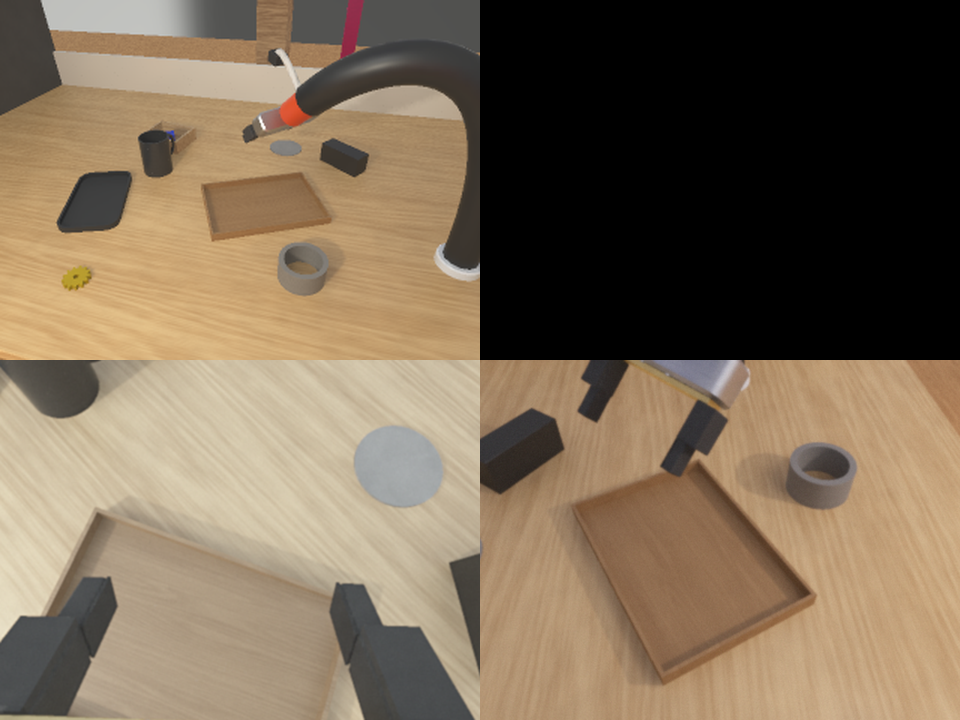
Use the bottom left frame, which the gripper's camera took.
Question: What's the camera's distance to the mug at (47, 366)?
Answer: From the viewpoint of this photo, the mug at (47, 366) is 326 mm away.

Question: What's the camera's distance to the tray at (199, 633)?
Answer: From the viewpoint of this photo, the tray at (199, 633) is 333 mm away.

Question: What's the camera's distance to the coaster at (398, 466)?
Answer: From the viewpoint of this photo, the coaster at (398, 466) is 392 mm away.

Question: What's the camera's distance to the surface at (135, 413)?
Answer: From the viewpoint of this photo, the surface at (135, 413) is 400 mm away.

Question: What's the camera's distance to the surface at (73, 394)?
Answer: From the viewpoint of this photo, the surface at (73, 394) is 369 mm away.

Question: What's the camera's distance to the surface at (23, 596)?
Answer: From the viewpoint of this photo, the surface at (23, 596) is 338 mm away.

